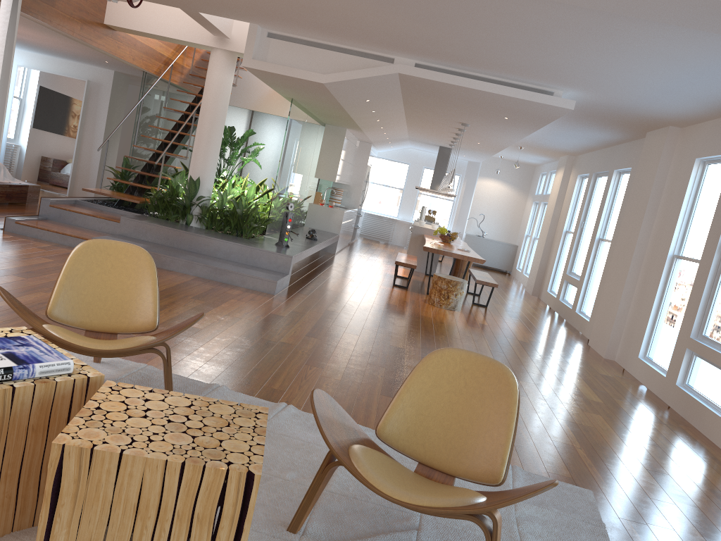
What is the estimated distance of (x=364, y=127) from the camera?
1062cm

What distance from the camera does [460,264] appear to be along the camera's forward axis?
11323mm

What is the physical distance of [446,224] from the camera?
16427mm

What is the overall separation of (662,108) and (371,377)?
408cm

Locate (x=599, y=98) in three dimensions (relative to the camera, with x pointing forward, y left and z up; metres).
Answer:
(6.31, -2.42, 1.74)

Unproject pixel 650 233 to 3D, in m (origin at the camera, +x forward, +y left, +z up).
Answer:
(7.05, -3.27, 0.42)

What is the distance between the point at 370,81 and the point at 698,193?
3.55 metres

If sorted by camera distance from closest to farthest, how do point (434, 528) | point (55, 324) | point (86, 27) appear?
point (434, 528)
point (55, 324)
point (86, 27)

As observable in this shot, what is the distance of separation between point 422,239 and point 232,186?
4.08 metres

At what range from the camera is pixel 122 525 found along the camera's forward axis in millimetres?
1672

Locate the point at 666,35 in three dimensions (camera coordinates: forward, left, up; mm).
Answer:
(4061, -1990, 1527)

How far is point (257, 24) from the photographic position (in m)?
6.43

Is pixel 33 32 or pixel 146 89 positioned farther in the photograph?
pixel 146 89

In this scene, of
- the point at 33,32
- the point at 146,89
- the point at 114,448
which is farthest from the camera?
the point at 146,89

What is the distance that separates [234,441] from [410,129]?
1022 centimetres

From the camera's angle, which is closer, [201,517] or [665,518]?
[201,517]

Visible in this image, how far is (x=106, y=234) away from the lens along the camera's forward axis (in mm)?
7281

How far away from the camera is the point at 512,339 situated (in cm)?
714

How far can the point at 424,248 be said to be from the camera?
8676 millimetres

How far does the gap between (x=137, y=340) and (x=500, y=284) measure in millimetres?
10478

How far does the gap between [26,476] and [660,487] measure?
334 centimetres

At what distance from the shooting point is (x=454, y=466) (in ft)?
8.22

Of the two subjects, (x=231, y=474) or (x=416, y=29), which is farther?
(x=416, y=29)
